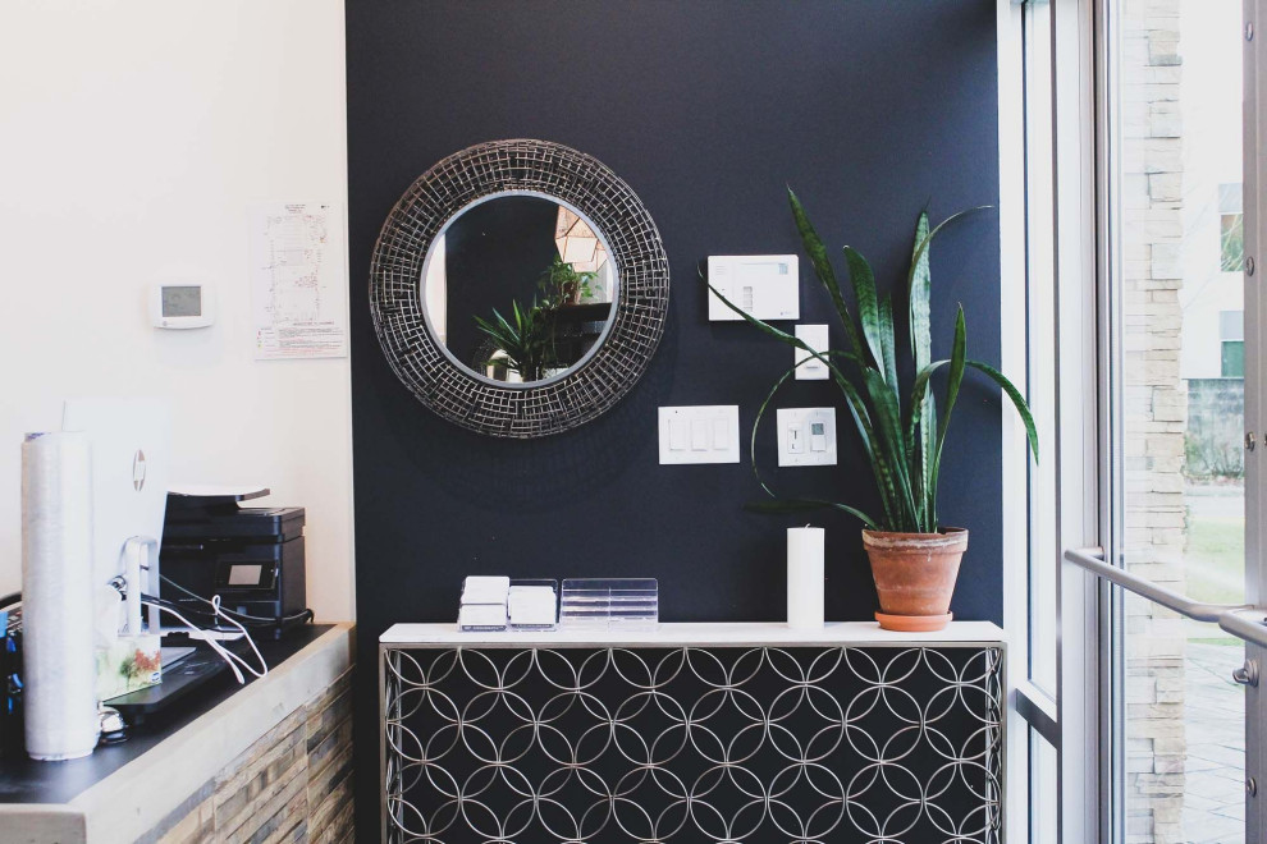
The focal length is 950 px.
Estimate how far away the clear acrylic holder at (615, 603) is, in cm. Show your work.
Endpoints: (559, 604), (658, 603)
Actual size ≈ 23.6 cm
Apparent size = sqrt((658 - 559)^2 + (604 - 603)^2) = 99 px
Distance from the camera = focal length * actual size / apparent size = 950 * 23.6 / 99 = 226.5 cm
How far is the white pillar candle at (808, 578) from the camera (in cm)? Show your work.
Endpoints: (805, 526), (805, 630)
Actual size ≈ 24.1 cm
Apparent size = 630 - 526 = 104 px
Distance from the camera = focal length * actual size / apparent size = 950 * 24.1 / 104 = 220.1 cm
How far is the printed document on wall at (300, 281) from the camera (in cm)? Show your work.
Endpoints: (298, 203), (301, 359)
Actual size ≈ 39.1 cm
Apparent size = sqrt((301 - 298)^2 + (359 - 203)^2) = 156 px
Distance from the camera = focal length * actual size / apparent size = 950 * 39.1 / 156 = 238.1 cm
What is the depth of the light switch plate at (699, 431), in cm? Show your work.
Endpoints: (658, 435), (739, 435)
Actual size ≈ 20.0 cm
Apparent size = 739 - 658 = 81 px
Distance from the camera = focal length * actual size / apparent size = 950 * 20.0 / 81 = 234.6 cm
